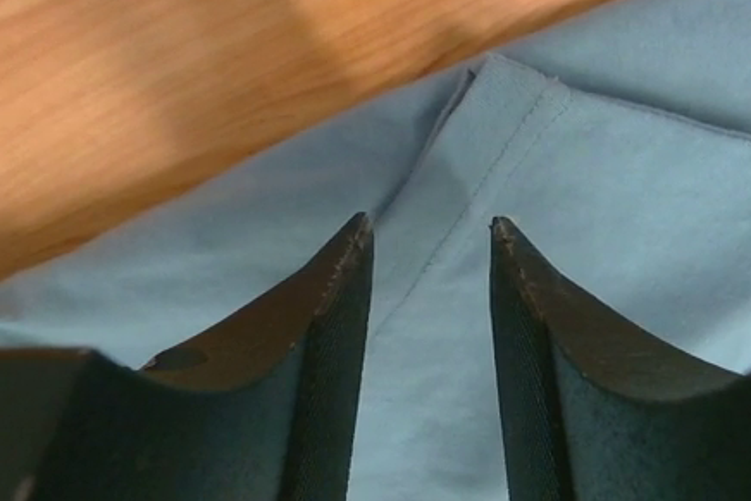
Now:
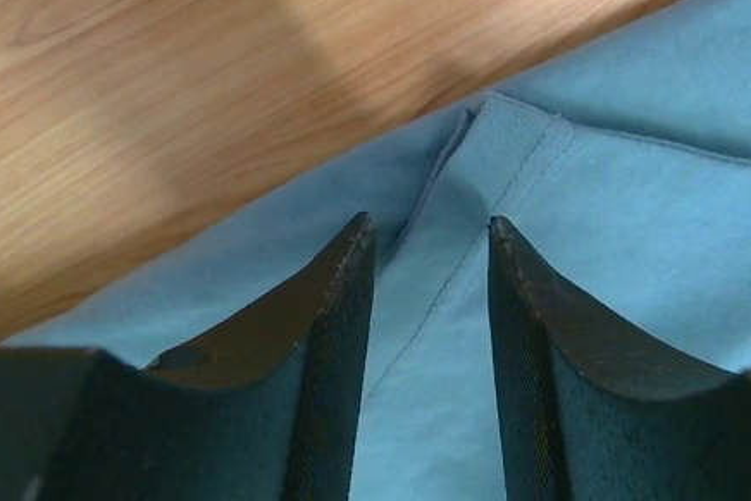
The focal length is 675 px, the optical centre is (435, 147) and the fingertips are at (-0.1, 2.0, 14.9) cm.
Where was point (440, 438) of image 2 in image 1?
[430, 401]
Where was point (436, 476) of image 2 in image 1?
[425, 439]
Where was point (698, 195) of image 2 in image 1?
[690, 165]
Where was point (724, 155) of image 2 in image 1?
[716, 127]
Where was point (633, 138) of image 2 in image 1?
[627, 106]
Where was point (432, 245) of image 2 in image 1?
[430, 203]
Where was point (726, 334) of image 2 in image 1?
[713, 307]
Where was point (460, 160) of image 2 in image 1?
[460, 119]
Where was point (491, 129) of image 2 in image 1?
[491, 89]
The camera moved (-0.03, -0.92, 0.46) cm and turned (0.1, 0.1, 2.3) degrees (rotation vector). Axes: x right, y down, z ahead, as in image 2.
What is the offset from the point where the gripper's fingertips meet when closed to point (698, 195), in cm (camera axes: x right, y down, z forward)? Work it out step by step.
Match in image 1: (690, 165)
Lens distortion: small
Corrected for the turn = (690, 165) rotated by (-0.1, -0.1, -2.3) degrees = (689, 156)
Parallax in y = 156 - 195 = -39 px
Pixels from centre = 156 - 147 = 9 px
Depth = (focal length * move down - pixels from centre * move ahead) / parallax = (675 * (-0.92) - 9 * 0.46) / (-39) = (-621 - 4.14) / (-39) = -625.14 / (-39) = 16.0 cm
Right of the camera = (x - centre x) * depth / focal length = (698 - 435) * 16.0 / 675 = 6.2 cm
Down from the camera = (y - centre y) * depth / focal length = (195 - 147) * 16.0 / 675 = 1.1 cm
Offset = (right, down, depth) - fingertips = (6.2, 1.1, 16.0) - (-0.1, 2.0, 14.9) = (6.3, -0.9, 1.1) cm
Between the fingers? no
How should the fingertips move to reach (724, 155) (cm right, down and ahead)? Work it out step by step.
Match in image 1: (716, 127)
Lens distortion: small
Corrected for the turn = (716, 127) rotated by (-0.1, -0.1, -2.3) degrees = (714, 117)
Parallax in y = 117 - 155 = -38 px
Pixels from centre = 117 - 147 = -30 px
Depth = (focal length * move down - pixels from centre * move ahead) / parallax = (675 * (-0.92) - (-30) * 0.46) / (-38) = (-621 - (-13.8)) / (-38) = -607.2 / (-38) = 16.0 cm
Right of the camera = (x - centre x) * depth / focal length = (724 - 435) * 16.0 / 675 = 6.9 cm
Down from the camera = (y - centre y) * depth / focal length = (155 - 147) * 16.0 / 675 = 0.2 cm
Offset = (right, down, depth) - fingertips = (6.9, 0.2, 16.0) - (-0.1, 2.0, 14.9) = (7.0, -1.8, 1.1) cm
Between the fingers? no
